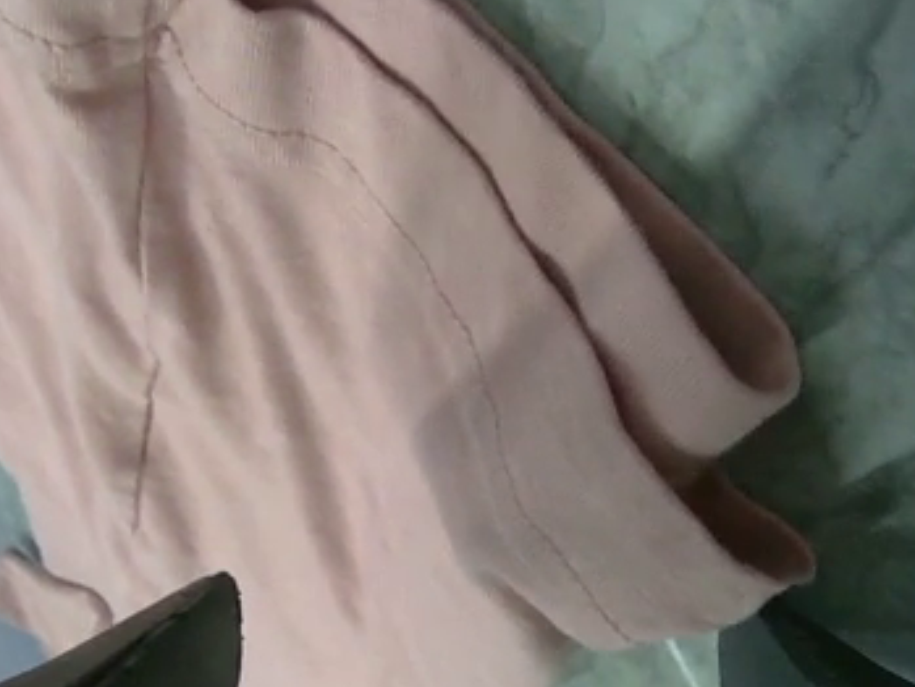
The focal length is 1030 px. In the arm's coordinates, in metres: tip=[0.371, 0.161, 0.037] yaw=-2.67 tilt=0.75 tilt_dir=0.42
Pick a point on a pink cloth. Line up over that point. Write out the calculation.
Pink cloth: pixel (344, 331)
Where the gripper would land: (496, 588)
Gap right in the image ~ -0.048 m
Gap up in the image ~ 0.013 m
Image right, in the arm's axes = (cos(yaw), sin(yaw)) = (cos(-2.67), sin(-2.67)) = (-0.891, -0.454)
Image up, in the arm's axes = (-sin(yaw), cos(yaw)) = (0.454, -0.891)
Move = gap right * image right + gap up * image up = -0.048 * (-0.891, -0.454) + 0.013 * (0.454, -0.891) = (0.049, 0.010) m
New position = tip + move = (0.371, 0.161) + (0.049, 0.010) = (0.420, 0.171) m
Length of the move = sqrt(0.049**2 + 0.010**2) = 0.050 m
Already lined up (within 0.02 m)? 0.050 >= 0.02, so no
